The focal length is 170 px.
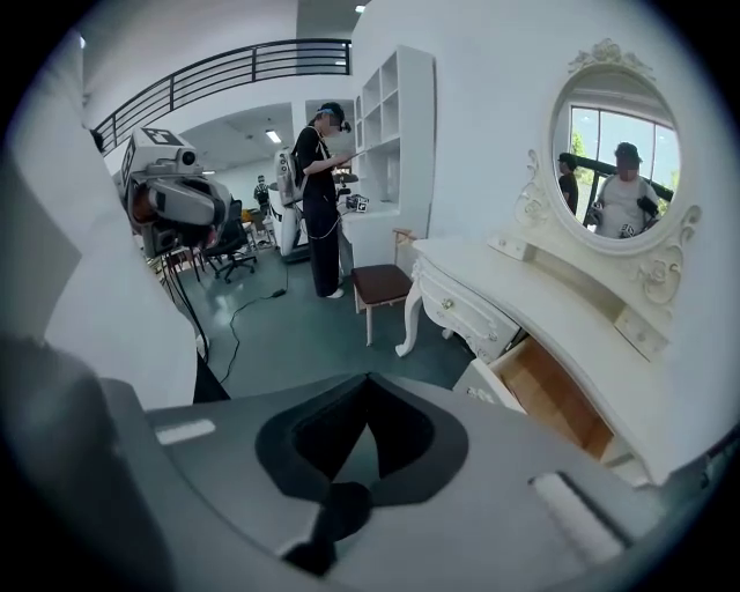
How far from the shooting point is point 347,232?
1248 millimetres

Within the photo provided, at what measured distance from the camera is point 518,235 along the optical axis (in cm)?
54.1

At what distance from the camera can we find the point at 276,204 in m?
2.020

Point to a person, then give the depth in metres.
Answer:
(324, 198), 1.245 metres

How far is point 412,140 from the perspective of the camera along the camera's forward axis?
949 mm

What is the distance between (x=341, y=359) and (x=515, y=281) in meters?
1.118

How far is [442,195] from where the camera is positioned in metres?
1.106

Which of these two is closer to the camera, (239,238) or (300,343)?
(300,343)

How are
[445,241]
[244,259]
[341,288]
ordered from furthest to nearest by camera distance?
[244,259] > [341,288] > [445,241]

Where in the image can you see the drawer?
(554, 399)

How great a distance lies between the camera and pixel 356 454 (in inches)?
27.98

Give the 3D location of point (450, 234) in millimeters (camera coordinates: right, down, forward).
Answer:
(570, -411, 1128)

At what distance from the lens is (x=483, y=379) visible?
10.68 inches

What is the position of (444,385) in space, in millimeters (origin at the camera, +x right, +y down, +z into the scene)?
(486, 600, 998)

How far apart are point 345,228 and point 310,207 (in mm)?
336

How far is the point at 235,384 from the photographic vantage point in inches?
39.32

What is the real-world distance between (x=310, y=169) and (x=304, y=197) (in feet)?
0.768

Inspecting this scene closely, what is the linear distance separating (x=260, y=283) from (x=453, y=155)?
95.37 inches

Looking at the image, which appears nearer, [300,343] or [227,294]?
[300,343]
